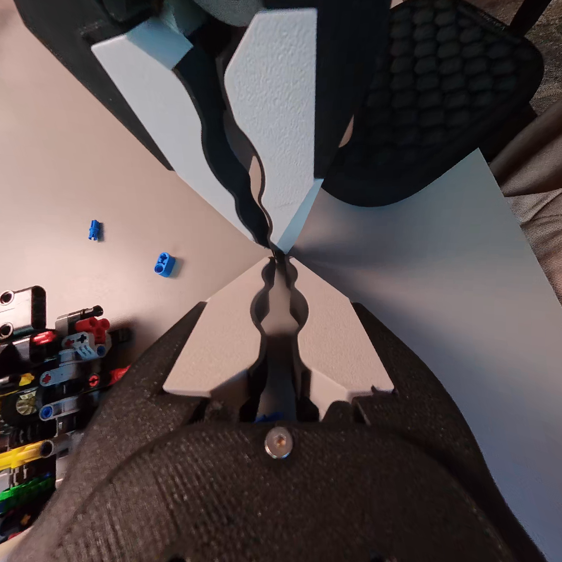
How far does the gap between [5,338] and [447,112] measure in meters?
0.273

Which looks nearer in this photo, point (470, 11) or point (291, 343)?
point (291, 343)

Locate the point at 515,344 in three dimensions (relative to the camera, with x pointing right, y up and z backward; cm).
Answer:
(13.1, -3.6, -13.2)

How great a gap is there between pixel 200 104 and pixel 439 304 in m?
0.154

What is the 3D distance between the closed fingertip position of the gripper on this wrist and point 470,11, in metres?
0.231

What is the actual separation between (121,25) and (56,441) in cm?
16.9

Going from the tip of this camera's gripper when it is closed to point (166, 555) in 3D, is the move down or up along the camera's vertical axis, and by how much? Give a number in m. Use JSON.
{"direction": "down", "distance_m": 0.057}

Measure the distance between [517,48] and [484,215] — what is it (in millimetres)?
121

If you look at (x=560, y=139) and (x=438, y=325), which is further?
(x=560, y=139)

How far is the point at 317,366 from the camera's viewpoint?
70mm

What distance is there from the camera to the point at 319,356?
0.074 metres

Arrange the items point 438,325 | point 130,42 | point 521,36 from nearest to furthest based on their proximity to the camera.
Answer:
point 130,42 → point 438,325 → point 521,36

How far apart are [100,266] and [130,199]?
55mm

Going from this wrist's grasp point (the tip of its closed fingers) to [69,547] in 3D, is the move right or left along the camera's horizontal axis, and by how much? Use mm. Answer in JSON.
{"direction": "left", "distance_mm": 34}

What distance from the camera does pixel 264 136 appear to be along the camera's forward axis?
0.241 ft

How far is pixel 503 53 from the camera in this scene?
161mm

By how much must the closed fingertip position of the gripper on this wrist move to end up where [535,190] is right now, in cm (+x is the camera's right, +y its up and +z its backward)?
(18.5, 5.2, -1.9)

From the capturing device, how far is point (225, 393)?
0.214 ft

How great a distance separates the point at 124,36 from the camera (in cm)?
6.1

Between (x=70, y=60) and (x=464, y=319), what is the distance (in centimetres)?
20.2

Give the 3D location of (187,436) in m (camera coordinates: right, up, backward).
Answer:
(-0.020, -0.034, -0.051)

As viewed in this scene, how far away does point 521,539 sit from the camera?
4.1cm

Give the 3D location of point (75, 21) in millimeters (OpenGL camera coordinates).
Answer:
(-53, 67, -60)

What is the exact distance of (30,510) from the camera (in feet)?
0.342

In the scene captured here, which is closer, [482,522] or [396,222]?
[482,522]

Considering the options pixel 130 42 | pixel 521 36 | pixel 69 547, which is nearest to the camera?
pixel 69 547

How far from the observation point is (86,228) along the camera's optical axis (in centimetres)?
17.6
